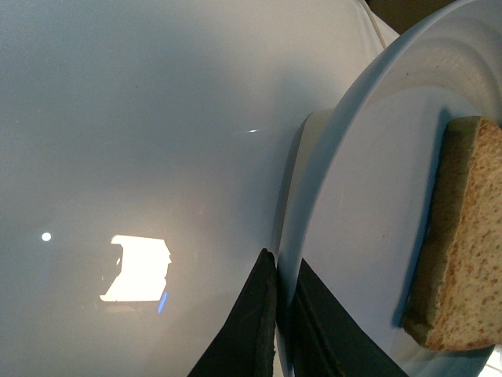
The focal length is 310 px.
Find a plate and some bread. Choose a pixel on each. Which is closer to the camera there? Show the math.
Plate: at (356, 217), depth ≈ 12.4 cm
Bread: at (453, 306), depth ≈ 14.8 cm
Comparison: 12.4 < 14.8
Closer to the camera: plate
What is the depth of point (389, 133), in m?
0.127
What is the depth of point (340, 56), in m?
0.492
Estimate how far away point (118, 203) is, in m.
0.328
